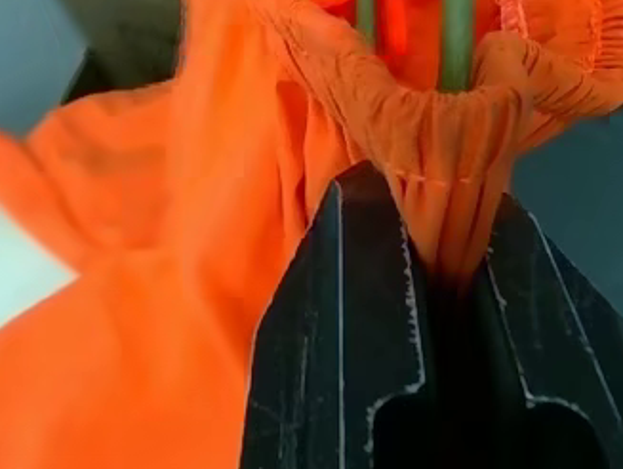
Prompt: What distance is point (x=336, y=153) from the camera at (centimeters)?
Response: 9.7 cm

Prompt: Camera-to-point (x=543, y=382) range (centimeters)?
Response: 6.1 cm

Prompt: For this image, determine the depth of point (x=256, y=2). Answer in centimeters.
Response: 9.3 cm

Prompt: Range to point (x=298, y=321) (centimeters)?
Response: 6.7 cm

